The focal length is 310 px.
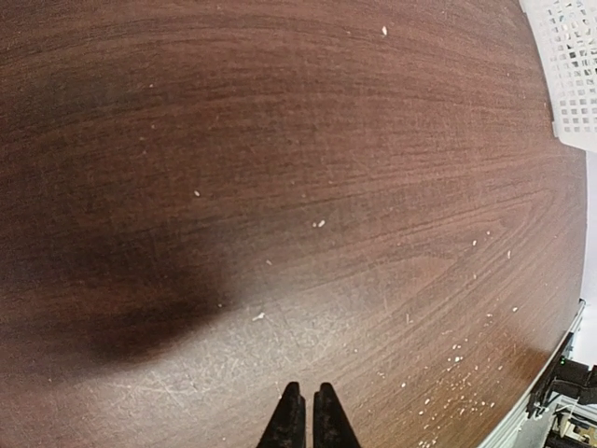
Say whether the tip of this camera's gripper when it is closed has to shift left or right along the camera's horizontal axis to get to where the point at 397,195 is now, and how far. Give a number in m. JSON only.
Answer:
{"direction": "right", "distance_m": 0.047}

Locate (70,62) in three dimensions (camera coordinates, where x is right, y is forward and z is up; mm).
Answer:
(-85, 79, 61)

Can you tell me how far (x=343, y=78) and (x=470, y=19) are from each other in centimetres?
15.8

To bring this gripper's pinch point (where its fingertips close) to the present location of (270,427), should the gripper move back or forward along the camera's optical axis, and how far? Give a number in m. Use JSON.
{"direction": "back", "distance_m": 0.026}

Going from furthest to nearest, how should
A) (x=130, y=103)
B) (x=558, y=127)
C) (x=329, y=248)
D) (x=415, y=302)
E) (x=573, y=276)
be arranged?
(x=573, y=276), (x=558, y=127), (x=415, y=302), (x=329, y=248), (x=130, y=103)

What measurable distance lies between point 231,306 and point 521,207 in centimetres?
26.4

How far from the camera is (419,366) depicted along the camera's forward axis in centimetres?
18.7

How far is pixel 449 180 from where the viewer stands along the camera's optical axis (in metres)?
0.180

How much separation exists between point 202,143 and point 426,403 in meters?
0.225

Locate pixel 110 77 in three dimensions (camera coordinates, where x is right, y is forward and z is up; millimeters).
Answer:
(-70, 88, 56)

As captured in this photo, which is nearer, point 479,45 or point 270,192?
point 270,192

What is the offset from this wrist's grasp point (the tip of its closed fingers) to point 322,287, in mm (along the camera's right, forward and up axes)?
(6, 48, 28)

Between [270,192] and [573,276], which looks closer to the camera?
[270,192]

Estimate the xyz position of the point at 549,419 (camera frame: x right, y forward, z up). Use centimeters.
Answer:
(60.4, 52.2, -46.1)

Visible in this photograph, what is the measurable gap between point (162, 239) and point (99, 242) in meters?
0.024

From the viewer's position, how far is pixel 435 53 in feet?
0.545

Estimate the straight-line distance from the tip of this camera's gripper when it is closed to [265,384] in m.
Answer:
0.046

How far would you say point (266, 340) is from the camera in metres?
0.130

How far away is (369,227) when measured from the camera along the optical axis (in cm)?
15.1

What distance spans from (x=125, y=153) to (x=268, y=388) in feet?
0.380

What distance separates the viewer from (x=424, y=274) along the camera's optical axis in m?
0.176

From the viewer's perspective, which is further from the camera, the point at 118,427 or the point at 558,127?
the point at 558,127

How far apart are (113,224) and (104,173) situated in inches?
0.72

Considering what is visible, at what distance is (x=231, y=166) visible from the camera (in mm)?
115

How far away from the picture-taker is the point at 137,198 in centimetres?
9.9

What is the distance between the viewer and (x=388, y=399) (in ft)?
0.578

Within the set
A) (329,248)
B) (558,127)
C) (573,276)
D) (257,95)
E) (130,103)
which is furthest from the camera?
(573,276)
